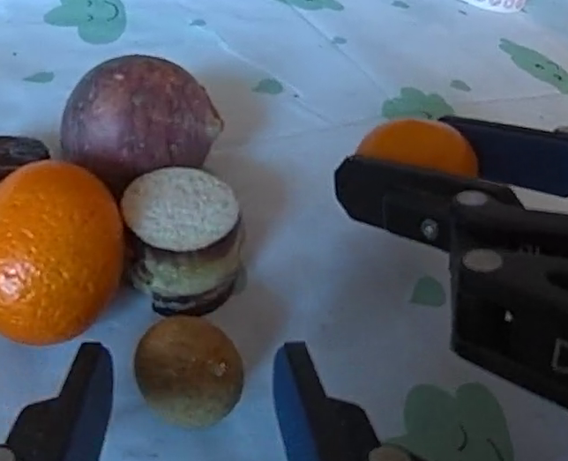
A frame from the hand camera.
Question: Distance of the spot at pixel <302, 309> from camera < 3 in? Write 1 for yes and 0 for no.
Answer: 0

Question: Along the viewing direction, how far away is the spot at pixel <204, 137> in inches? Tell me briefly.
Answer: Roughly 6.2 in from the viewpoint.

Question: Compute the norm of the vector from the spot at pixel <409, 291> to the spot at pixel <376, 45>. Answer in inches. Tell me briefly.
Answer: approx 6.4 in

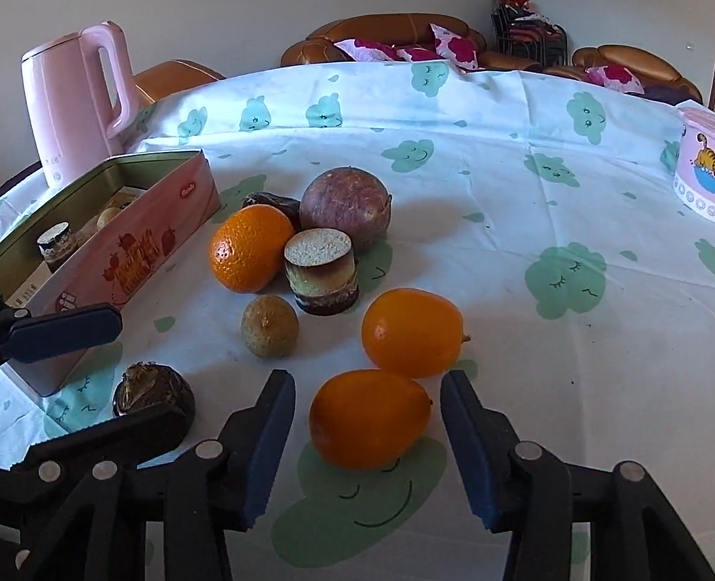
Question: Distance of the spot at pixel <479, 215> from camera < 6 in? Write 1 for yes and 0 for no.
Answer: 0

Question: Along the viewing direction, how far away is the spot at pixel <480, 243> in inches? Tell me briefly.
Answer: Roughly 8.0 in from the viewpoint.

Question: Compute the norm of the vector from the spot at pixel <569, 227> to the spot at pixel <479, 215>. Answer in inches. Tell me briefly.
Answer: approx 2.4 in

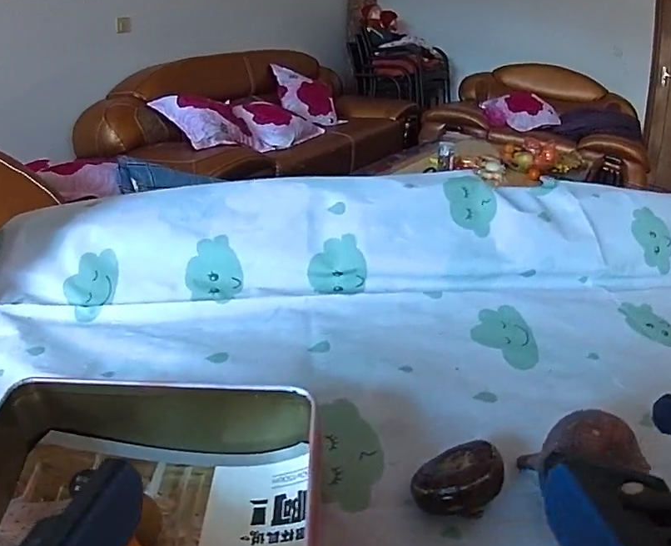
Question: Distance of the spot at pixel <299, 252> from camera < 7 in? Write 1 for yes and 0 for no.
Answer: 0

Question: Along the viewing direction, how far away is the spot at pixel <33, 266> in inches? Tell me briefly.
Answer: Roughly 14.0 in from the viewpoint.

Question: Compute the norm of the vector from the spot at pixel <280, 156> to the spot at pixel <554, 127>. Answer in inches. Tell me briefly.
Answer: approx 74.9 in

